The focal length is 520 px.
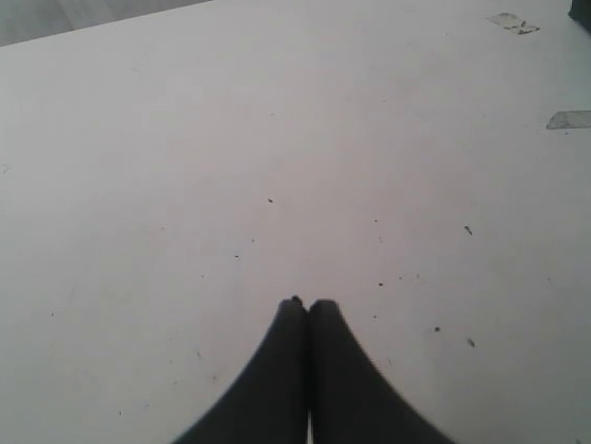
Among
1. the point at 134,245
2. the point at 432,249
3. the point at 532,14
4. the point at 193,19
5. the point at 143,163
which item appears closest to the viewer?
the point at 432,249

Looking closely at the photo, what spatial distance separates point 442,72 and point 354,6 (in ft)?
0.66

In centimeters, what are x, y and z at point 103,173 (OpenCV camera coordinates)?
(-16.8, -4.2, 45.8)

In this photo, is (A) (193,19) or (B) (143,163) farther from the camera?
(A) (193,19)

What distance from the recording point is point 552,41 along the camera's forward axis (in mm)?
483

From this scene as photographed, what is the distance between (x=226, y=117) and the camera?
1.612ft

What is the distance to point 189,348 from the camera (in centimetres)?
29.8

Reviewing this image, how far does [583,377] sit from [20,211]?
0.42 metres

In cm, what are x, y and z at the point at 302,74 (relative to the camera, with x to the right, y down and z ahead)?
(0.8, -15.0, 52.6)

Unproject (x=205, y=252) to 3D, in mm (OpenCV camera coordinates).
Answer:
(-62, 21, 359)

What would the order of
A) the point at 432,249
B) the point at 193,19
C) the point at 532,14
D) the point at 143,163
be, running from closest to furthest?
the point at 432,249
the point at 143,163
the point at 532,14
the point at 193,19

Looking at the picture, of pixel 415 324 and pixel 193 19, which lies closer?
pixel 415 324

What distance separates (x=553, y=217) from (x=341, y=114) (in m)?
0.20

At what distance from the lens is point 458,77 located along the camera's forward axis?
0.47m

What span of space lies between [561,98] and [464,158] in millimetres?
109

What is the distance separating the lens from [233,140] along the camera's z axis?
0.46m

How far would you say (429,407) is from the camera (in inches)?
9.88

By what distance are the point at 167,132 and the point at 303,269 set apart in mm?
233

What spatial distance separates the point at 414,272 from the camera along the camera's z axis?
0.31m

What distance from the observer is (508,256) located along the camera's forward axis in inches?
12.23

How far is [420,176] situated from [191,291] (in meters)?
0.18

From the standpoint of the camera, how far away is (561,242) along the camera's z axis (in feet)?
1.02

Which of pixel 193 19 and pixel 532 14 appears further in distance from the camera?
pixel 193 19
